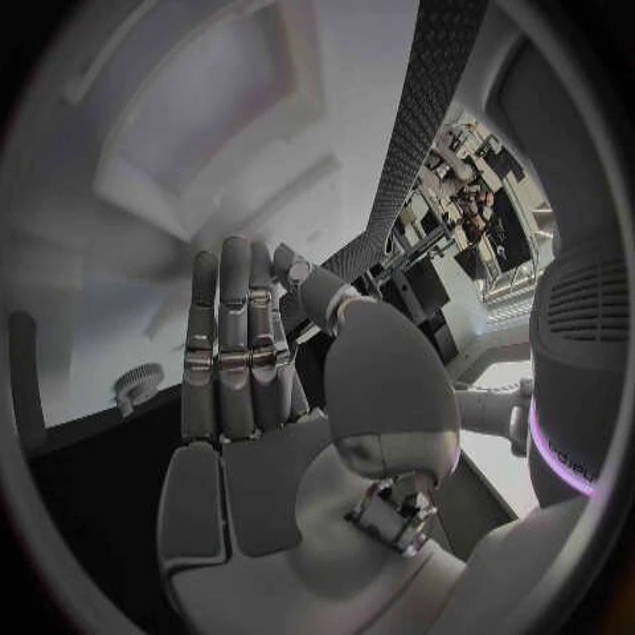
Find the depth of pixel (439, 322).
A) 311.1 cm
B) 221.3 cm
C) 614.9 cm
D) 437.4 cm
A) 311.1 cm
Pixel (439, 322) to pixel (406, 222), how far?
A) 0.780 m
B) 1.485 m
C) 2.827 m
C) 2.827 m
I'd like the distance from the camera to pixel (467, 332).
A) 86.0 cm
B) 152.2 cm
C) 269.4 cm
C) 269.4 cm
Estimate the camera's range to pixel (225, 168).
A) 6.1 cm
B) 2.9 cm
A) 6.1 cm
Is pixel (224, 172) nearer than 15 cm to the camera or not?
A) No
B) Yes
B) Yes
